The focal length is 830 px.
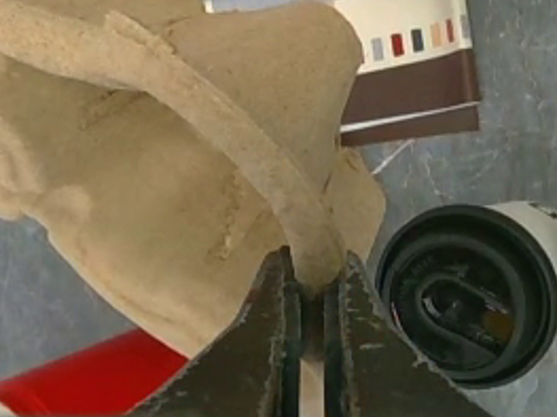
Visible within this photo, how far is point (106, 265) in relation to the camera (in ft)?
0.643

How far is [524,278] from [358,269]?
0.845 ft

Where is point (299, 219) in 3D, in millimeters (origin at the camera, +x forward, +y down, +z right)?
(133, 2, 4)

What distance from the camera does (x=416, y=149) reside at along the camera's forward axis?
51.9 cm

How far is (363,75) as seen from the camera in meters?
0.531

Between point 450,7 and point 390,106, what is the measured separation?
74 mm

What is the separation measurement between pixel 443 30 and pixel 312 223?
15.19 inches

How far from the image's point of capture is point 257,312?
11.0 centimetres

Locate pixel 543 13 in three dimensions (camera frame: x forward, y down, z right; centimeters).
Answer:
(46.2, -11.2, 15.2)

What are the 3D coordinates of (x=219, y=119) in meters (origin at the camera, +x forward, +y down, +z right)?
(0.125, -0.013, -0.009)

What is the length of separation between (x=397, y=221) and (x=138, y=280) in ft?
1.164

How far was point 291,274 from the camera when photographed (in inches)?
5.09

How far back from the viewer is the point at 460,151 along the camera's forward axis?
0.502m

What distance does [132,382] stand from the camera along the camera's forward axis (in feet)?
1.978

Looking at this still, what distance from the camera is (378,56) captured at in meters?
0.522

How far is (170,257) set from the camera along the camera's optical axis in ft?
0.640

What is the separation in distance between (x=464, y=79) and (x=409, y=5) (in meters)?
0.061
